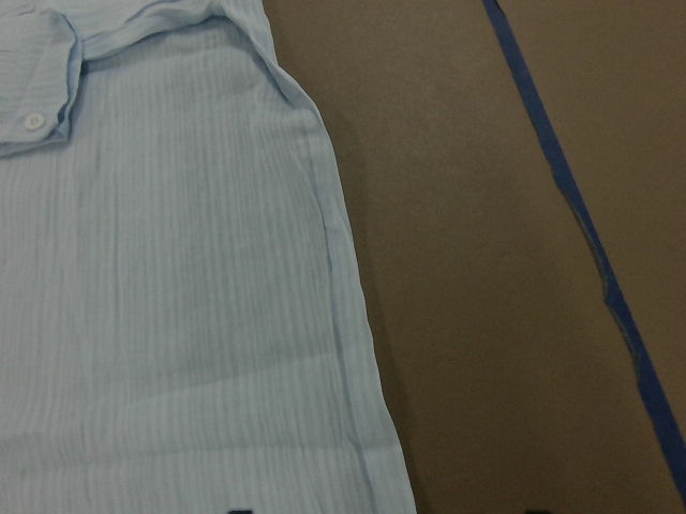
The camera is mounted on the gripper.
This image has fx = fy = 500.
i need the depth for the surface at (17, 27)
I need it in mm. Digits only.
351

From where this photo was taken, how far away is the surface at (617, 62), in mm? Digits only.
278

Using depth, how far is the surface at (661, 26) from the surface at (387, 197), in mm? Digits only.
189

